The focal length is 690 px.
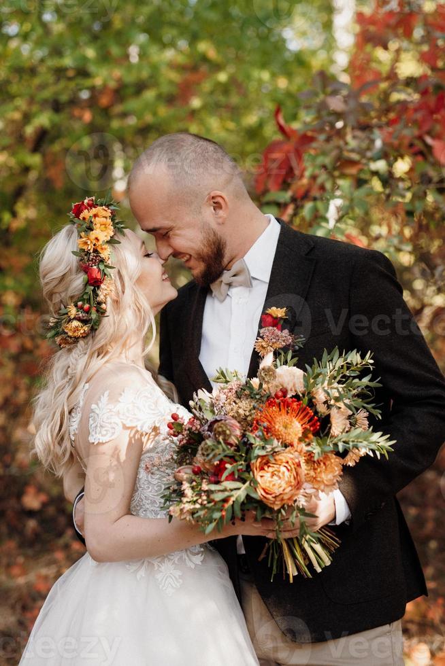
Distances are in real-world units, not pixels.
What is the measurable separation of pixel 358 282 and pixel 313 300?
181 mm

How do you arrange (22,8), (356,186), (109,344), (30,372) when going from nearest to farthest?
(109,344)
(356,186)
(22,8)
(30,372)

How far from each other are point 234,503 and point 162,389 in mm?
1204

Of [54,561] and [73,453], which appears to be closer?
[73,453]

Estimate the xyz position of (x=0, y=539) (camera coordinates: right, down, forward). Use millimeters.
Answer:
(-2134, 1990, 6621)

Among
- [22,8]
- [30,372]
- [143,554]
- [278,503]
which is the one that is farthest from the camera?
[30,372]

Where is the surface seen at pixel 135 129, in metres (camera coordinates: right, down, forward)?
(-0.92, -2.16, 7.30)

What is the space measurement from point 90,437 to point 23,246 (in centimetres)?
538

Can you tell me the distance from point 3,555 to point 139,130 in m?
4.57

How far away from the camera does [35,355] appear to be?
6.76m

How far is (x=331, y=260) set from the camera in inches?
103

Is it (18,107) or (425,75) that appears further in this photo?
(18,107)

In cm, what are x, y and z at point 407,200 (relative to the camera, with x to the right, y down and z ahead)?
(100, -72, 374)

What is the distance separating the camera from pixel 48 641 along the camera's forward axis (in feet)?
8.16

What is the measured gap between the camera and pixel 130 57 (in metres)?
6.76

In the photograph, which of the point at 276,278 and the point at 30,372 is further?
the point at 30,372

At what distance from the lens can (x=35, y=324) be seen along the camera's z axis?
6.86 meters

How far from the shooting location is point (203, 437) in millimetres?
1957

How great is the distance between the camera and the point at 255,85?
23.4 feet

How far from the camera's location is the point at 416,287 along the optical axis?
5133mm

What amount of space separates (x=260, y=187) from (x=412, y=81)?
115 centimetres

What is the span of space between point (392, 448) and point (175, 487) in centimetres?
74

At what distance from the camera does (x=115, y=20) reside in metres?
6.70
